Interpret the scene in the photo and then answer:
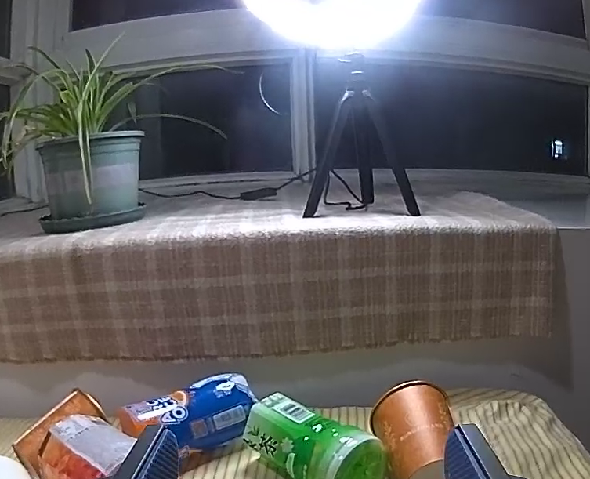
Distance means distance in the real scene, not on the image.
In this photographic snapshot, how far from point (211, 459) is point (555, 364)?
1.389 feet

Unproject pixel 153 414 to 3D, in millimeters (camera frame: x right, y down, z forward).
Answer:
(-122, 144, 376)

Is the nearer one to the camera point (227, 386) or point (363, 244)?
point (227, 386)

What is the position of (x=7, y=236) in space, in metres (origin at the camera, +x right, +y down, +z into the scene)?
(-0.391, -0.016, 0.575)

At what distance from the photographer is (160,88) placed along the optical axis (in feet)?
3.993

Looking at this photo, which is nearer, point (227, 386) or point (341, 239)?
point (227, 386)

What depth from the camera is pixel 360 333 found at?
0.492 metres

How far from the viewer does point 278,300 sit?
1.580 feet

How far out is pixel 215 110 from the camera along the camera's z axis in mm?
1229

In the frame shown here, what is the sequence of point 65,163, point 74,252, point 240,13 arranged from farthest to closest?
point 240,13 → point 65,163 → point 74,252

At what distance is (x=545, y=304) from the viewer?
0.487 metres

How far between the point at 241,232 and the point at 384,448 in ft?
0.810

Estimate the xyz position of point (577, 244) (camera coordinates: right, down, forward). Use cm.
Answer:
(32.3, -0.4, 48.6)

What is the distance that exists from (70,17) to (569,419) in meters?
1.421

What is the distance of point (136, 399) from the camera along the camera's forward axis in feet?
1.645

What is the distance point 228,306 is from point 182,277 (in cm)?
5.4

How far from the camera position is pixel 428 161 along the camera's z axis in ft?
4.181

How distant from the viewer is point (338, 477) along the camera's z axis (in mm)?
308

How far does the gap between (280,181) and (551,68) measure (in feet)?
2.787

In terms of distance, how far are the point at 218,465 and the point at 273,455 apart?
6.4 cm

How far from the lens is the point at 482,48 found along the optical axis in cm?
119.4

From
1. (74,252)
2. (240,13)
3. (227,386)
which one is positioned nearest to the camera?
(227,386)

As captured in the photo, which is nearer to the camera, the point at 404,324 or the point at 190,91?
the point at 404,324
